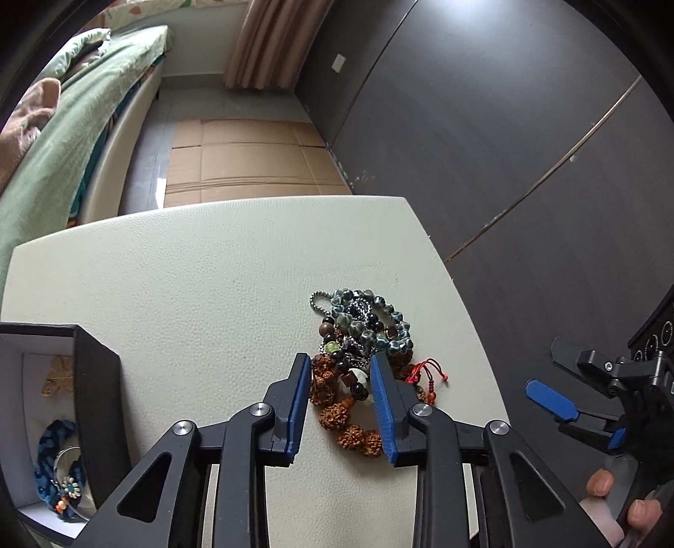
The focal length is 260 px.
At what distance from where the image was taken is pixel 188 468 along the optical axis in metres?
0.052

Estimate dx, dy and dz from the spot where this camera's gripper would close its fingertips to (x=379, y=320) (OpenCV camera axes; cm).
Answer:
(3.0, -1.5, 5.8)

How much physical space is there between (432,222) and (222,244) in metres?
0.615

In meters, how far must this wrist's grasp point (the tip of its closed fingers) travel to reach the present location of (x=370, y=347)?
0.032

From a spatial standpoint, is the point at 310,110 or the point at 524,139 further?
the point at 310,110

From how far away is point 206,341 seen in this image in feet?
0.476

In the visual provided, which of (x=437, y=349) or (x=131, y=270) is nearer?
(x=131, y=270)

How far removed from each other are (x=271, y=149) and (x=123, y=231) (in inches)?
36.95

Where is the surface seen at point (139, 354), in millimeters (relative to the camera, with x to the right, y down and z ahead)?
(-123, 38, 122)

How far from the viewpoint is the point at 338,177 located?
0.970 m

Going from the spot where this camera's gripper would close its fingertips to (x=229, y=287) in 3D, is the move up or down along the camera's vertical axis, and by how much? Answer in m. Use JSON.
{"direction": "up", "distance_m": 0.039}

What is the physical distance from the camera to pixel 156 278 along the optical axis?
5.74 inches

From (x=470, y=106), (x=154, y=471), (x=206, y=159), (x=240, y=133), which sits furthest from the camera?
(x=240, y=133)

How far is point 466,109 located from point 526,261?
1.318 ft

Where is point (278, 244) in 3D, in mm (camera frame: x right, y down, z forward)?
(-47, -38, 196)

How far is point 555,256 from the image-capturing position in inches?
15.20

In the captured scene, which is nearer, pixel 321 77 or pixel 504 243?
pixel 504 243

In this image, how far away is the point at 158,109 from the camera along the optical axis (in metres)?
0.787

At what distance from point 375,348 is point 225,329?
9.6cm

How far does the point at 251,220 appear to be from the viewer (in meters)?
0.196

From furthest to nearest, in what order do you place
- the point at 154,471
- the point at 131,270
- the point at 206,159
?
the point at 206,159, the point at 131,270, the point at 154,471

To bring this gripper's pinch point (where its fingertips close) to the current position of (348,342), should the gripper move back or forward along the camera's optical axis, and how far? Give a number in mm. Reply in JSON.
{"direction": "forward", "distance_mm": 24}

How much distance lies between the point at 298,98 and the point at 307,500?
1.700 meters

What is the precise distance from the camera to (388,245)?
0.241 m

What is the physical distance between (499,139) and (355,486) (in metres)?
0.661

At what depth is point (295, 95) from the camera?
1231 mm

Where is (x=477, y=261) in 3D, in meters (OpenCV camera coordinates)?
(0.336, -0.078, 0.561)
